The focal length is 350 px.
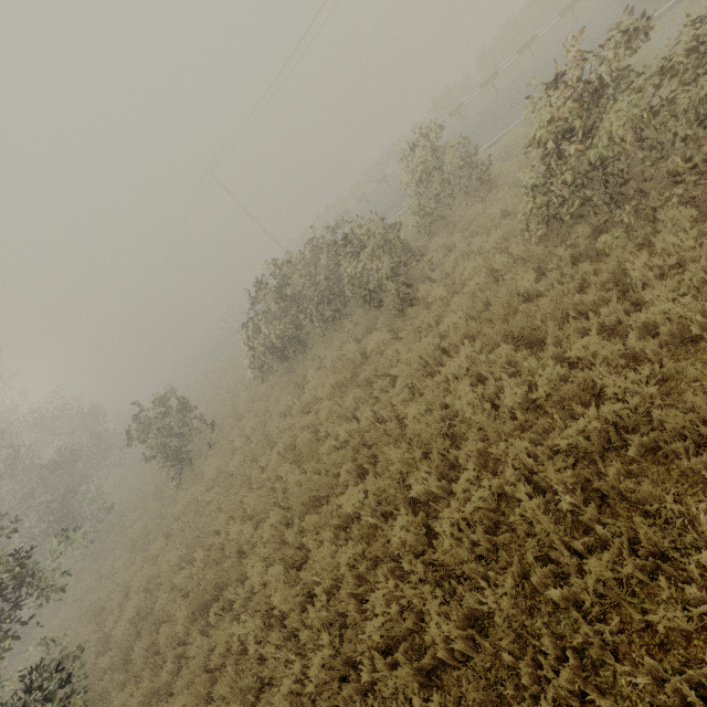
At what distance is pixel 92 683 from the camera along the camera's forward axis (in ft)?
33.2

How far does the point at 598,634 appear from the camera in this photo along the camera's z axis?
3.39 meters

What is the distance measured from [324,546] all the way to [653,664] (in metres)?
4.80

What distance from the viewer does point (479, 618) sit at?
13.9 feet

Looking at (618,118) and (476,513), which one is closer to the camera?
(476,513)

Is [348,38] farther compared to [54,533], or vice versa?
[348,38]

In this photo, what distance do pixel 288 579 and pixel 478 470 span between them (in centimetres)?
397

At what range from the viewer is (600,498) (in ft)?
13.5

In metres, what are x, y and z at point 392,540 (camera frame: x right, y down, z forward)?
(0.58, 2.77, 5.23)

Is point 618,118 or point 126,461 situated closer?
point 618,118

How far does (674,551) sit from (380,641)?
337 cm

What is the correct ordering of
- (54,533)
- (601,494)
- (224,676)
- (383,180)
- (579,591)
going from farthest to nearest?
1. (383,180)
2. (54,533)
3. (224,676)
4. (601,494)
5. (579,591)

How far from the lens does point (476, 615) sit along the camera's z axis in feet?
14.0

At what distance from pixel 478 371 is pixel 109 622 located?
13.5 meters

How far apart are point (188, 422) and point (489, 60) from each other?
27.3 m

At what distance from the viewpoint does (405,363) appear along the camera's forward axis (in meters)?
8.77

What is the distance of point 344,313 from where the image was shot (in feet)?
45.5

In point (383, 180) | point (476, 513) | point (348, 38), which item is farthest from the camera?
point (348, 38)

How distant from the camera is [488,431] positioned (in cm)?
527

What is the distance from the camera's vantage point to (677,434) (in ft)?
12.5

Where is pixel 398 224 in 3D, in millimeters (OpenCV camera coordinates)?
(1376, -3959, 10875)

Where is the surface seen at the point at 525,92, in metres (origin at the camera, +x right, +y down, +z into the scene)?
(7.19, -10.93, 14.79)
